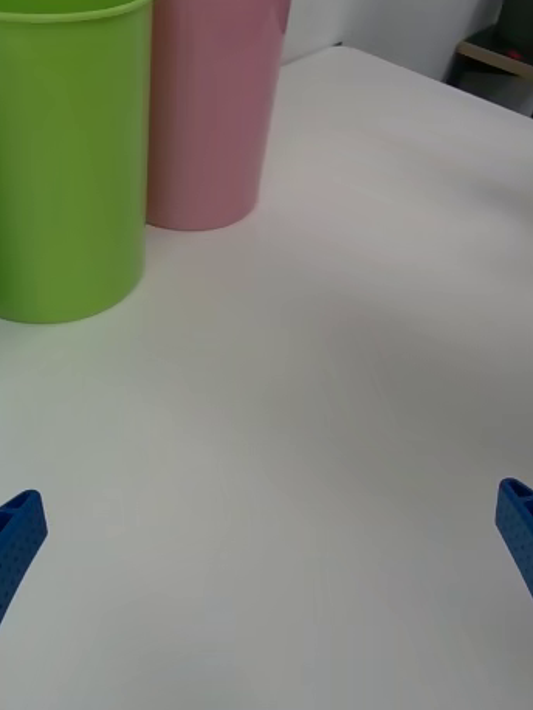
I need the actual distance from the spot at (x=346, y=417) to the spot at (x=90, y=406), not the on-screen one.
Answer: 7 inches
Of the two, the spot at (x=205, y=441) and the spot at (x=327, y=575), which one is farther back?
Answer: The spot at (x=205, y=441)
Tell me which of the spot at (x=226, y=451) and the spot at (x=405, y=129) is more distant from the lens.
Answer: The spot at (x=405, y=129)
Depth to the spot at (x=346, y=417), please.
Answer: 17 inches
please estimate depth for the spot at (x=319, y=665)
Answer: 12 inches
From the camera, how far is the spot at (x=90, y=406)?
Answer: 16 inches
